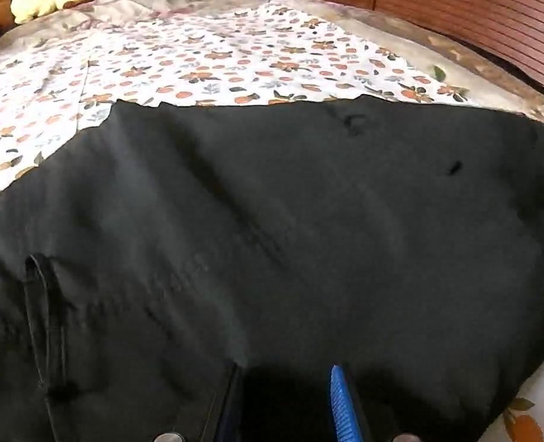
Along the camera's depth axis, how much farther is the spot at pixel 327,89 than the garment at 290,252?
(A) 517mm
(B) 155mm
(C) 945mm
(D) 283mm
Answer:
D
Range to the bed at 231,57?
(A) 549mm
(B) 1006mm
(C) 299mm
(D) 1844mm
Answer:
A
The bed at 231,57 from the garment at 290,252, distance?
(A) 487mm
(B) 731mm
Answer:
A
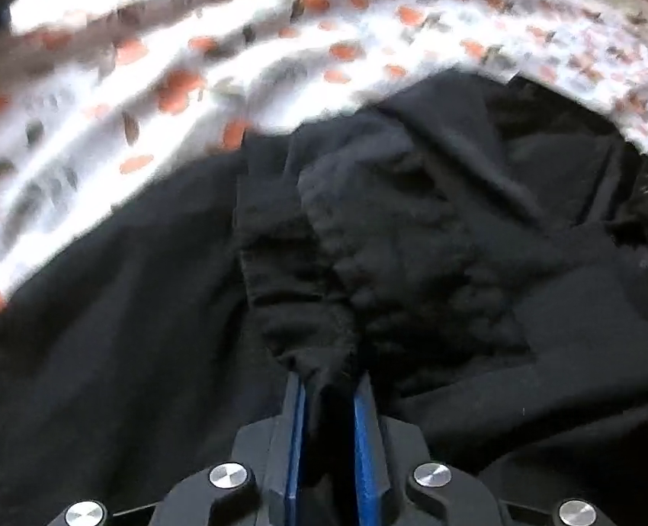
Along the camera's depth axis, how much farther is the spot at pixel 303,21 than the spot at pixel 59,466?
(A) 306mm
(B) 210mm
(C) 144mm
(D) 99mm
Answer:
B
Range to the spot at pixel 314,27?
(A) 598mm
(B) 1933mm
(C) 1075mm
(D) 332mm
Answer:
D
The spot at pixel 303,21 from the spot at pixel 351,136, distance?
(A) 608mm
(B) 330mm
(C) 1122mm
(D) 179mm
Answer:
D
